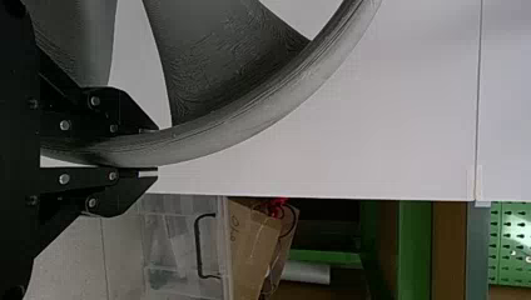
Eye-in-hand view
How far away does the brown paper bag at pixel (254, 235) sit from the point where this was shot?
It's 0.80 meters away.
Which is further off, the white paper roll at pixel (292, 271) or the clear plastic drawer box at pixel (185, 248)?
The white paper roll, it's more distant.
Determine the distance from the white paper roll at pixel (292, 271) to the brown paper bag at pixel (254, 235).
I'd say 0.47 meters.
